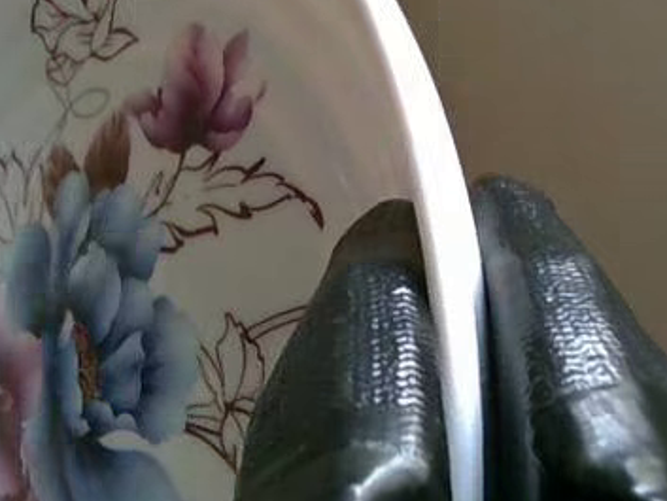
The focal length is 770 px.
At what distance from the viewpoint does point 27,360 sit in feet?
0.538

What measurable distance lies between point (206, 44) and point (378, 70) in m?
0.062

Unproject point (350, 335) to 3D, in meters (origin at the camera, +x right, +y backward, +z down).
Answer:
(0.001, -0.066, 0.007)

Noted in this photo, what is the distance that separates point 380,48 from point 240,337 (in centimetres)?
6.2

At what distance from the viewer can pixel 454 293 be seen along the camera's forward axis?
7.0 cm

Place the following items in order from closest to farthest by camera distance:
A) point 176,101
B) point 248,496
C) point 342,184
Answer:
point 248,496 → point 342,184 → point 176,101

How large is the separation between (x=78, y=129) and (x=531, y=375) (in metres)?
0.122

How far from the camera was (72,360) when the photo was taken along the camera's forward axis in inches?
6.00

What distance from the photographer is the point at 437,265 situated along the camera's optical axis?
0.234 ft

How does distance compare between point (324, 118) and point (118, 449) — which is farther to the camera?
point (118, 449)

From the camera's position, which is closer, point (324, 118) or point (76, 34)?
point (324, 118)

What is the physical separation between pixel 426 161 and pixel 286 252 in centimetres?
5.1

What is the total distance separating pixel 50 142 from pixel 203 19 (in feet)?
0.165

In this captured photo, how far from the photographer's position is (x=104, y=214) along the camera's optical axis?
0.150m

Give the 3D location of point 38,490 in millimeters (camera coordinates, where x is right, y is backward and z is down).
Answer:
(-57, -158, 46)

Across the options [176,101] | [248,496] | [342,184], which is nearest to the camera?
[248,496]

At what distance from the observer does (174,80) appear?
14.0cm

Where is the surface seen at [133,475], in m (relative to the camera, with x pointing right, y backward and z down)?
(-0.034, -0.139, 0.038)

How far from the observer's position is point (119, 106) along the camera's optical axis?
14.9 centimetres

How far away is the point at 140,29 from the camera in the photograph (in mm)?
145

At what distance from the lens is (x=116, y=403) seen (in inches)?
5.62

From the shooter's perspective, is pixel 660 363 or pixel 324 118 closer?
pixel 660 363
